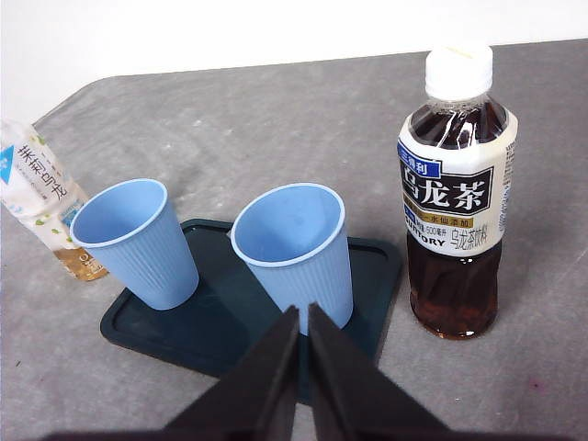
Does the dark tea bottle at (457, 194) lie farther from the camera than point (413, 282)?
No
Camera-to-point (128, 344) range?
Roughly 37.9cm.
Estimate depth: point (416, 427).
Point (416, 427) sits about 6.6cm away.
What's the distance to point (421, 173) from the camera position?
Estimated at 21.6cm.
